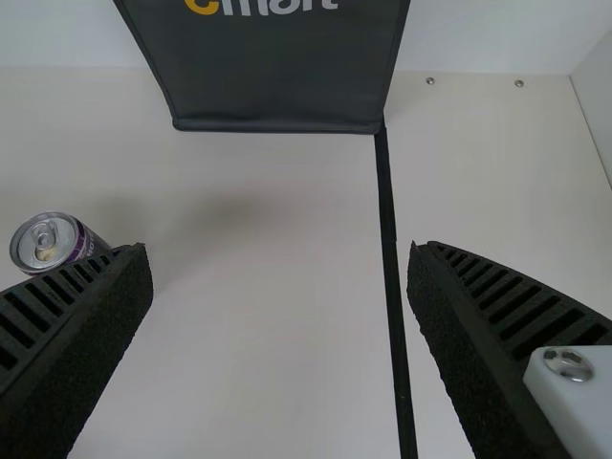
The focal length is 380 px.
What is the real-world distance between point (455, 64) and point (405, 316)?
40.1 cm

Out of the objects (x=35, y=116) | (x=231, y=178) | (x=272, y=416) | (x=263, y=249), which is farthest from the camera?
(x=35, y=116)

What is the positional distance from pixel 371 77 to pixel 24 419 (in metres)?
0.461

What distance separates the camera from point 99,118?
1.749 ft

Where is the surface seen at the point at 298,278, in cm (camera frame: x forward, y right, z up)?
(44.3, -0.9, -5.8)

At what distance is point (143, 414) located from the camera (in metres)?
0.380

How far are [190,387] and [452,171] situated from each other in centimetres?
42.0

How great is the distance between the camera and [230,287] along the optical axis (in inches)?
17.21

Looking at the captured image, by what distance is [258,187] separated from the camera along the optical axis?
49.3 centimetres

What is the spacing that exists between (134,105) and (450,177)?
1.513ft

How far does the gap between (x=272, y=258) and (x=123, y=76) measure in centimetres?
37.6

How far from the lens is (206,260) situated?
45.0 centimetres

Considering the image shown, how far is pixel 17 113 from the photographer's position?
1.746ft

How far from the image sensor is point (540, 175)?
511mm

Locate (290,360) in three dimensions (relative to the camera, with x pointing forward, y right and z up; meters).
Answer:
(0.405, -0.018, -0.142)

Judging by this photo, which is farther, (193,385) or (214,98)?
(214,98)

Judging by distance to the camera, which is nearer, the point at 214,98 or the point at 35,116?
the point at 214,98

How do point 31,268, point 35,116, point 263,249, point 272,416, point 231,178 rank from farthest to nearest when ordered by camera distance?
point 35,116, point 231,178, point 263,249, point 272,416, point 31,268

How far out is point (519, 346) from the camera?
71 mm

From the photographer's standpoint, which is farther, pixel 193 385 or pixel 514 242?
pixel 514 242

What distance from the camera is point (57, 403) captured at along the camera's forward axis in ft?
0.228

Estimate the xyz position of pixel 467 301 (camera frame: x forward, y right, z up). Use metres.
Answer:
(0.084, 0.036, -0.016)

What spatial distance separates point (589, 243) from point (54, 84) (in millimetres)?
779
